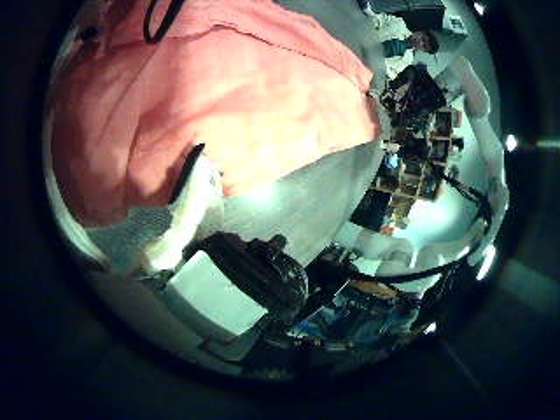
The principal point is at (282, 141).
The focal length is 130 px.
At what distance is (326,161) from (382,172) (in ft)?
5.612

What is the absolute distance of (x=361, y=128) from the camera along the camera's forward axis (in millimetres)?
247

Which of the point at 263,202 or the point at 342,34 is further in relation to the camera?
the point at 342,34

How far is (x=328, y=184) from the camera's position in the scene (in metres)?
0.220

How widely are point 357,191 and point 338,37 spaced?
1.263ft

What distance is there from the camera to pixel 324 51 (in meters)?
0.155

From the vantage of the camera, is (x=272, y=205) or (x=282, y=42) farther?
(x=272, y=205)

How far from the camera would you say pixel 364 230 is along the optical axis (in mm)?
340

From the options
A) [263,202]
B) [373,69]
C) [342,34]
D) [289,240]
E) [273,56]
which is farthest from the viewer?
[373,69]

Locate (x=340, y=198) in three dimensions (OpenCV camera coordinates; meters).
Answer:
(0.127, 0.124, 0.260)

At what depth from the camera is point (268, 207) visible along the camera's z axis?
0.479ft

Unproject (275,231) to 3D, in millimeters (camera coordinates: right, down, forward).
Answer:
(-9, 121, 156)

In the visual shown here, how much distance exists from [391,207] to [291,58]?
9.273ft

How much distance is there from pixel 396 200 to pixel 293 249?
8.878 ft

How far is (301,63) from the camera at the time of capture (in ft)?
0.451

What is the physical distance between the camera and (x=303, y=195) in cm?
18.2

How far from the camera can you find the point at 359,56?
0.917ft
